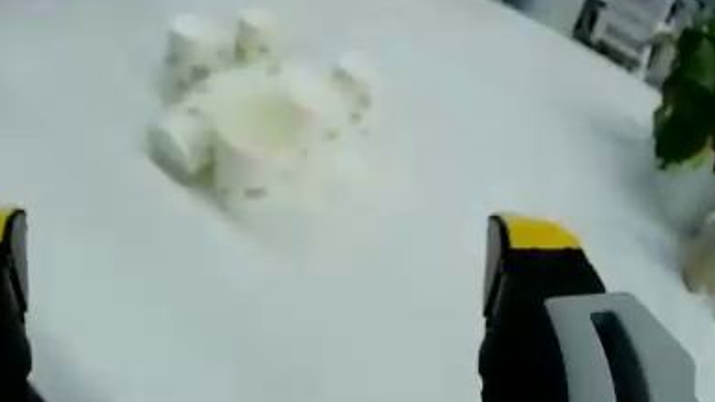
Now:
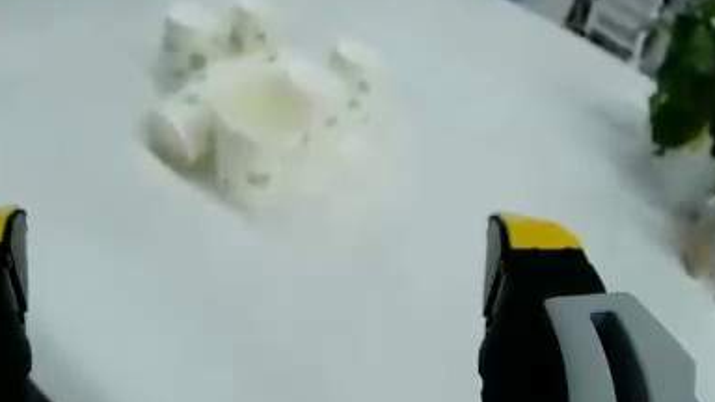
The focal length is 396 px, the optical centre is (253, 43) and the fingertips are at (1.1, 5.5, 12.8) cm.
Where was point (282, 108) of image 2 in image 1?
[282, 121]
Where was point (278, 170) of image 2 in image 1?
[277, 183]
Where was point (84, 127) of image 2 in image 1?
[86, 135]
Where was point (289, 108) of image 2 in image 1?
[290, 122]
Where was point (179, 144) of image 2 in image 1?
[180, 155]
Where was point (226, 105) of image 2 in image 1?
[226, 117]
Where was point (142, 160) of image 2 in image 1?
[143, 169]
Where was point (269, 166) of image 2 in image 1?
[268, 179]
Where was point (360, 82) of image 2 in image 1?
[362, 96]
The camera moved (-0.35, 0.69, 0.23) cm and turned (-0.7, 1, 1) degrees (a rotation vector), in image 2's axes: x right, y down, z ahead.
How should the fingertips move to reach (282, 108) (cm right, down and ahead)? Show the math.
Match in image 1: (282, 121)
Lens distortion: small
Without the rotation = (282, 121) rotated by (0.7, -1, -1) degrees = (276, 115)
Shift in y = 115 - 108 = 7 px, too small to triangulate
Estimated depth: about 27.6 cm
Right of the camera = (x - centre x) * depth / focal length = (282 - 253) * 27.6 / 396 = 2.0 cm
Down from the camera = (y - centre y) * depth / focal length = (108 - 43) * 27.6 / 396 = 4.5 cm
From the fingertips = (right, down, depth) - fingertips = (2.0, 4.5, 27.6) - (1.1, 5.5, 12.8) = (0.9, -1.0, 14.8) cm
Is that point where the fingertips would close? no
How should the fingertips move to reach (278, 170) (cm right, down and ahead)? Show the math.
Match in image 1: (277, 183)
Lens distortion: small
Without the rotation = (277, 183) rotated by (0.7, -1, -1) degrees = (272, 177)
Shift in y = 177 - 170 = 7 px, too small to triangulate
Estimated depth: about 27.2 cm
Right of the camera: about 1.8 cm
Down from the camera: about 9.1 cm
From the fingertips = (right, down, depth) - fingertips = (1.8, 9.1, 27.2) - (1.1, 5.5, 12.8) = (0.7, 3.6, 14.4) cm
Is that point where the fingertips would close? no
